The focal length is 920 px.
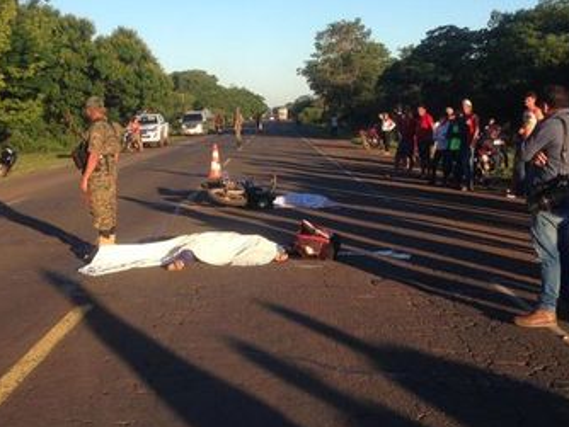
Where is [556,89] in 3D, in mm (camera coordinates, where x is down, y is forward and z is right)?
(-1041, 7664, 2278)

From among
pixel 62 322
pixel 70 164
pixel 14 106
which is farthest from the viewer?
pixel 14 106

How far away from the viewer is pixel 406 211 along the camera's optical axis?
1596 centimetres

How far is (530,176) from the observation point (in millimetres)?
7615

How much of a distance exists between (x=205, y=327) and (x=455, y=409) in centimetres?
265

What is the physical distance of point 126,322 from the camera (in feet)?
25.5

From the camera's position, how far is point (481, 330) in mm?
7363

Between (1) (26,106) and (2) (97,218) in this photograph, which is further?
(1) (26,106)

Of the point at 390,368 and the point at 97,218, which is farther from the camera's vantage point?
the point at 97,218

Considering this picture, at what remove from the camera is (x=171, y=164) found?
32197mm

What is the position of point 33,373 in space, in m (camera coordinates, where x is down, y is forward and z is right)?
(1.07, 6.32, -1.69)

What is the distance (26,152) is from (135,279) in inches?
1773

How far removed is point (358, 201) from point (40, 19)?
40.3 meters

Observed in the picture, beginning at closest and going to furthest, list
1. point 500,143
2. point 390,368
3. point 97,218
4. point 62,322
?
1. point 390,368
2. point 62,322
3. point 97,218
4. point 500,143

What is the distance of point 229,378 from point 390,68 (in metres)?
60.9

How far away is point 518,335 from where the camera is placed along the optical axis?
283 inches

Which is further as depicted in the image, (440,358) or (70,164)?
(70,164)

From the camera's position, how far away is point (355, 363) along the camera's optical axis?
644 cm

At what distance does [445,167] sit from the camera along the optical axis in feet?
71.8

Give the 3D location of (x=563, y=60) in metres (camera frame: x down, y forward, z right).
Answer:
(-6.84, 40.73, 12.43)

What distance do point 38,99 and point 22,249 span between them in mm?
34559

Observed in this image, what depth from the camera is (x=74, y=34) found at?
6208 centimetres

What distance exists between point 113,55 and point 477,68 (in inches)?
1051
